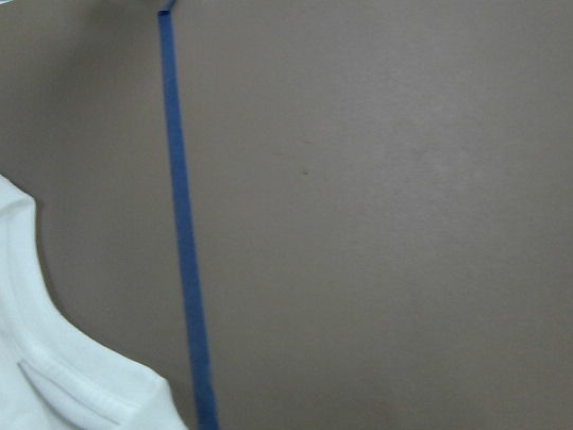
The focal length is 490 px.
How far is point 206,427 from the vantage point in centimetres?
22.9

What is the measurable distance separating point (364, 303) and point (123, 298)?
0.127 meters

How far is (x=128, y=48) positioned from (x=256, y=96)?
10.8 cm

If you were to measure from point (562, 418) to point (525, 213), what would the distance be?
9.8 centimetres

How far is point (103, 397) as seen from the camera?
0.238 meters

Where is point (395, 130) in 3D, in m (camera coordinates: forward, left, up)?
(0.290, -0.064, 0.050)

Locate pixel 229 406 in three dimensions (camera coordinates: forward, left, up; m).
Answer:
(0.231, 0.027, -0.090)

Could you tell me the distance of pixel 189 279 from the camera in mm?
263

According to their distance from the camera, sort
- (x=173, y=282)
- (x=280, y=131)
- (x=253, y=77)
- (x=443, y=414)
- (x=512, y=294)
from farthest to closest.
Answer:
(x=253, y=77), (x=280, y=131), (x=173, y=282), (x=512, y=294), (x=443, y=414)

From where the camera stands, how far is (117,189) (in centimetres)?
29.4

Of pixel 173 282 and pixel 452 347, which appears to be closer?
pixel 452 347

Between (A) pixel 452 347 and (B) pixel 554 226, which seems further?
(B) pixel 554 226

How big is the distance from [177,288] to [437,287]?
13.4 centimetres

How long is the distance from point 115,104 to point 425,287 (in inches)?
8.97

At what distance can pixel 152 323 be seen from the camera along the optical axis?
0.254 meters

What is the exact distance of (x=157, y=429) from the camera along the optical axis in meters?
0.229

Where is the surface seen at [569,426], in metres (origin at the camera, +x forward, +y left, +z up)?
(0.212, -0.120, -0.090)

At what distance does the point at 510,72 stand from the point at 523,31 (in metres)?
0.036

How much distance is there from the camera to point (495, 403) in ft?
0.719

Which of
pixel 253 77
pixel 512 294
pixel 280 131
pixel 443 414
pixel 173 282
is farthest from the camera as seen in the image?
pixel 253 77

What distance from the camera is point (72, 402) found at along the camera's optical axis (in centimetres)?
23.9

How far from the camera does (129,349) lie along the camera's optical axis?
0.249m
